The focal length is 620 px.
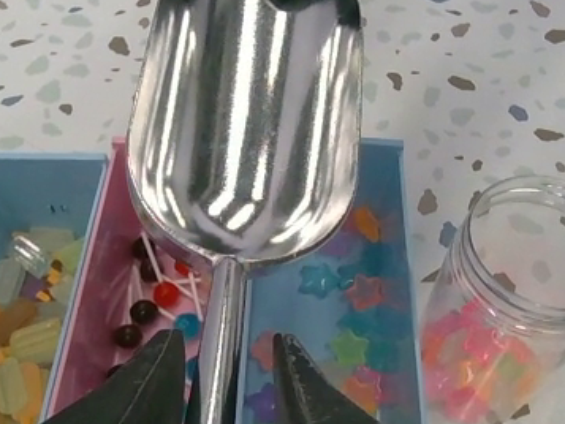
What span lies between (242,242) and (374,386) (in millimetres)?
180

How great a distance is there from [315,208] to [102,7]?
41.3cm

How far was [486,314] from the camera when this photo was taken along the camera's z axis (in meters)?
0.23

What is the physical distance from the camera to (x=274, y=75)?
0.18 meters

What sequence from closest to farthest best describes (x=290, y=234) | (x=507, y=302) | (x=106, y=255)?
(x=290, y=234) < (x=507, y=302) < (x=106, y=255)

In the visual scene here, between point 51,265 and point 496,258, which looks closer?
point 496,258

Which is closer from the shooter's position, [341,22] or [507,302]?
[341,22]

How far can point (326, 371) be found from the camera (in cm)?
31.4

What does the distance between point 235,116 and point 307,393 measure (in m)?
0.09

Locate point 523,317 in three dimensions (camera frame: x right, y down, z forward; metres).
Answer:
(0.085, 0.037, 0.218)

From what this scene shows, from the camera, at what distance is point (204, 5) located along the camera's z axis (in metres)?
0.19

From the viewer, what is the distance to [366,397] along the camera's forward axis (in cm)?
30.2

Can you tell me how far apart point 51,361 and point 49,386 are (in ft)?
0.24

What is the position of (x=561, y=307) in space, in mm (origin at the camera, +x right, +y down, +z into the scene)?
(99, 34, 219)

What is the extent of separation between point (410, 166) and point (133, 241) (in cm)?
18.4

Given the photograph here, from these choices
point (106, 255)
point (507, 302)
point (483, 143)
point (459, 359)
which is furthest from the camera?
point (483, 143)

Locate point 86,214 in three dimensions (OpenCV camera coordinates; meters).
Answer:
(-0.109, 0.001, 0.340)

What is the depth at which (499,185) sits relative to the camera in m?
0.24

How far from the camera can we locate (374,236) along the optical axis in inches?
13.85

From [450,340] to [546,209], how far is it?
7.0cm

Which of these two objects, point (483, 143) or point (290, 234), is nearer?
point (290, 234)

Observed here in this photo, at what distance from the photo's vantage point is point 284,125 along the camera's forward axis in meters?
0.17

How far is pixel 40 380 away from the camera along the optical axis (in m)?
0.30
